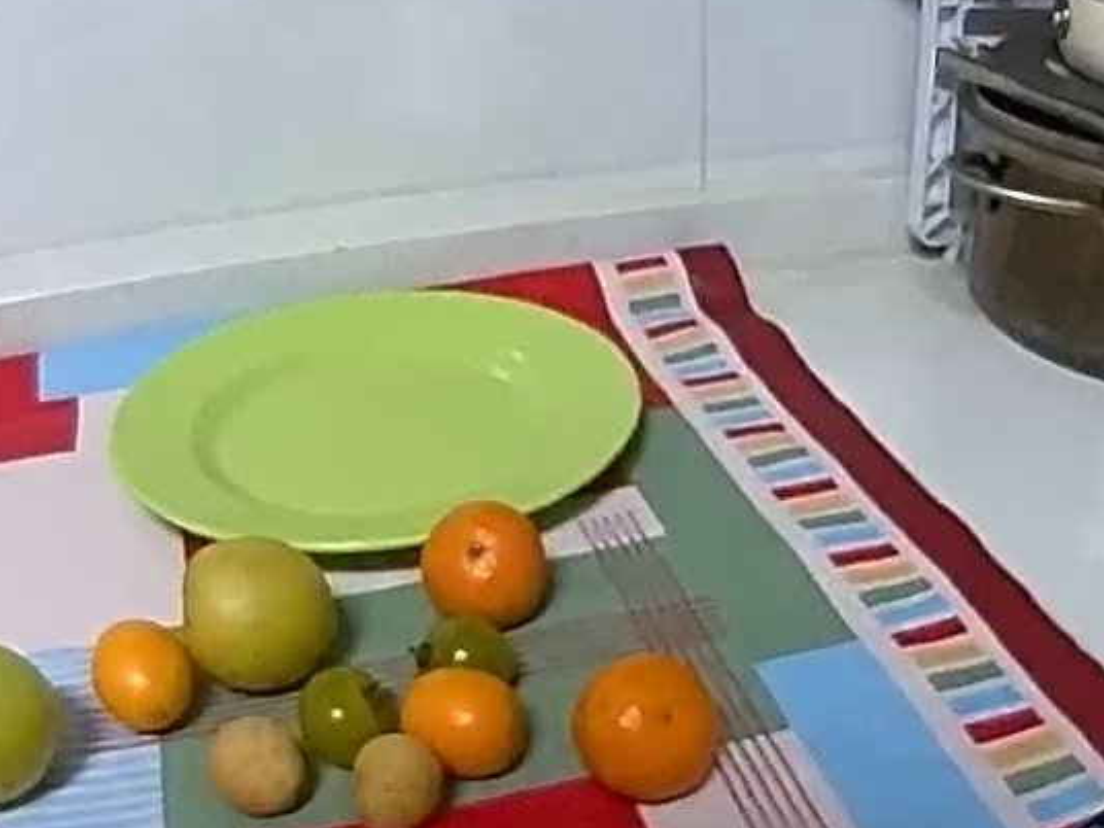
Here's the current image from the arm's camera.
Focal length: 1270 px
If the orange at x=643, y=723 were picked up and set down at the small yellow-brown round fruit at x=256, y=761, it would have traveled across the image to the left.
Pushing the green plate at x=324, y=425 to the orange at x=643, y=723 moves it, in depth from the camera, closer
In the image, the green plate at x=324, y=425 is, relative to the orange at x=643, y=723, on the left.
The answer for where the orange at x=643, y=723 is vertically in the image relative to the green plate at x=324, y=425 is down.
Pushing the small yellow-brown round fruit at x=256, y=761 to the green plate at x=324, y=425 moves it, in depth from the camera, farther
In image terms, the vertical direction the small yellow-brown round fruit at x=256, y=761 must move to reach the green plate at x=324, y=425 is up.
